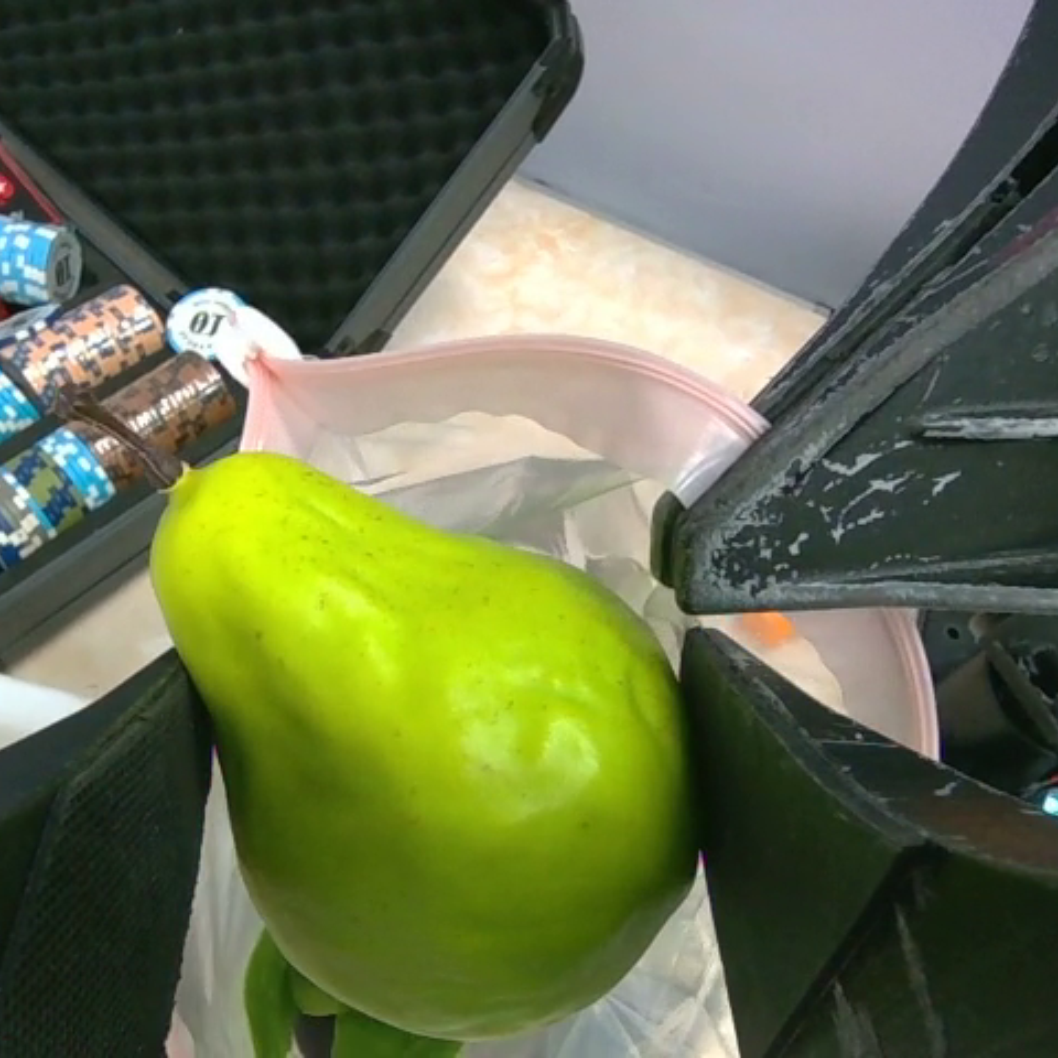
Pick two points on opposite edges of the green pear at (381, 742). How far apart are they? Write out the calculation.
True span ≈ 6.2 cm
Edge pixels: (225, 779), (672, 676)
Span in the image = √((672 − 225)² + (779 − 676)²) = 459 px
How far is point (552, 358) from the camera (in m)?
0.146
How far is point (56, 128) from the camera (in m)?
0.510
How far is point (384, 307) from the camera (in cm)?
44.8
